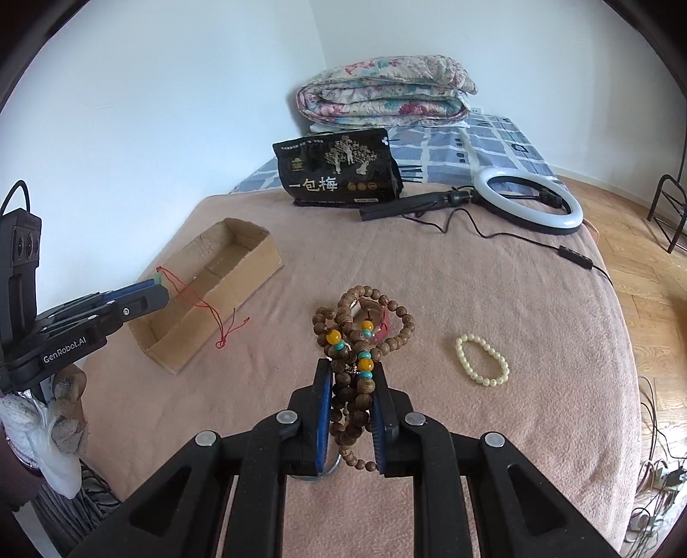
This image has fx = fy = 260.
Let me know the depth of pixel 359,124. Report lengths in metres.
0.948 metres
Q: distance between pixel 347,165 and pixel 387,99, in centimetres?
71.9 centimetres
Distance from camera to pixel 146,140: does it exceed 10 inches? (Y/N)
Y
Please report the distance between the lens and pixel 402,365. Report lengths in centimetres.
27.0 centimetres
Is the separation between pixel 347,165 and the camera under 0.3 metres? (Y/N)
N
